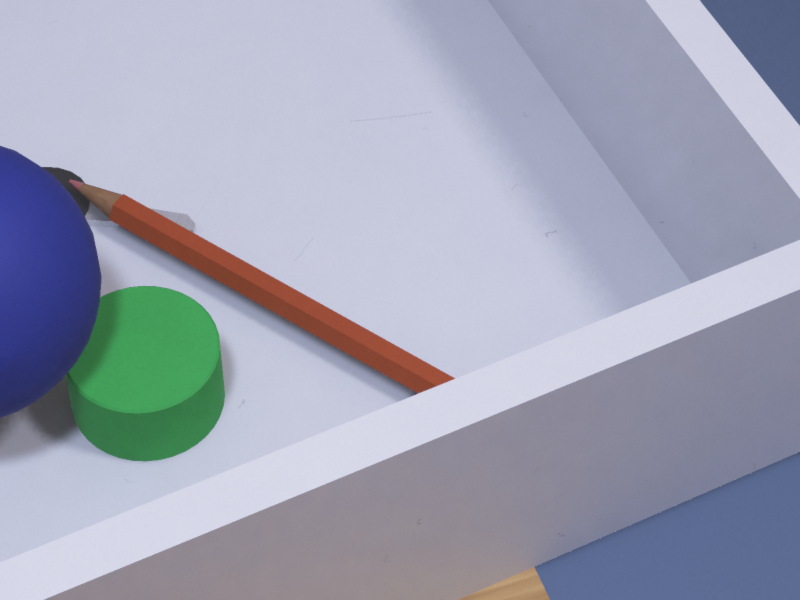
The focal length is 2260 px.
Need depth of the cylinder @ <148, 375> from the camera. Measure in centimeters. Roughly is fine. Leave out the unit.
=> 55
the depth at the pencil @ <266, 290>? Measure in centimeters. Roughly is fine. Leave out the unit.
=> 58
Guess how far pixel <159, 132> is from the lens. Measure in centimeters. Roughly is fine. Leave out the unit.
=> 63
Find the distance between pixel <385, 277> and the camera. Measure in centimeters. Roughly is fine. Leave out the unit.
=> 60
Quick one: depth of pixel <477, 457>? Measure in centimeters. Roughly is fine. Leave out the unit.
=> 50
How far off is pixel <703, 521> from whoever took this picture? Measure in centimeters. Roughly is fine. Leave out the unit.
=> 56
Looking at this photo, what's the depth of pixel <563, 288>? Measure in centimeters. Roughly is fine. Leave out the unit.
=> 60
